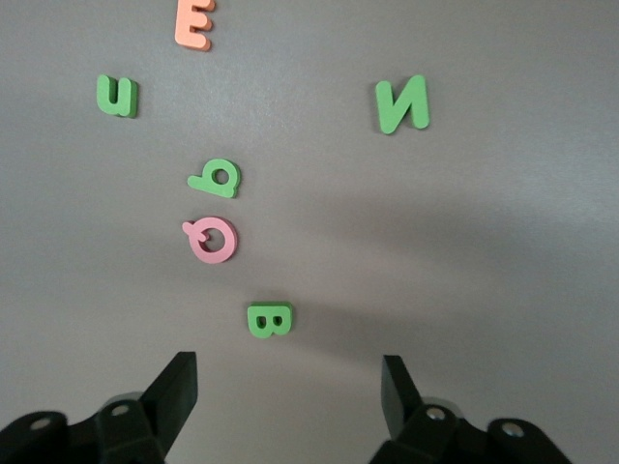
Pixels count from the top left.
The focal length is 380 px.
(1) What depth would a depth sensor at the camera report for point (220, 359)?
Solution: ~28.4 centimeters
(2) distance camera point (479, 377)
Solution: ~27.0 centimeters
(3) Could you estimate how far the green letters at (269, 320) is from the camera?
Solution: ~26.7 centimeters
